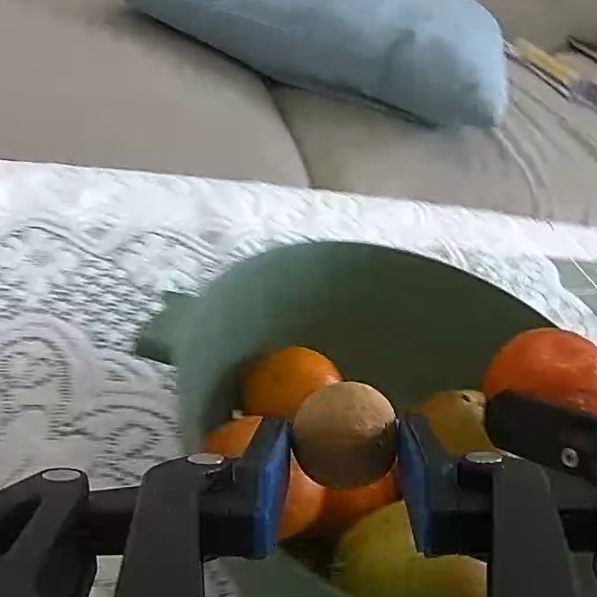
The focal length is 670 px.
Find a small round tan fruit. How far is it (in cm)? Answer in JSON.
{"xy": [345, 427], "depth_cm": 14.5}
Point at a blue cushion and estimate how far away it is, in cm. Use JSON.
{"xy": [310, 16], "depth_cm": 65.8}
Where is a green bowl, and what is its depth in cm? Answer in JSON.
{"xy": [415, 326], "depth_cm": 33.1}
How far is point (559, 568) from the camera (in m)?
0.072
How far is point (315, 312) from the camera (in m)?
0.313
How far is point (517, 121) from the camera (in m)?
0.842
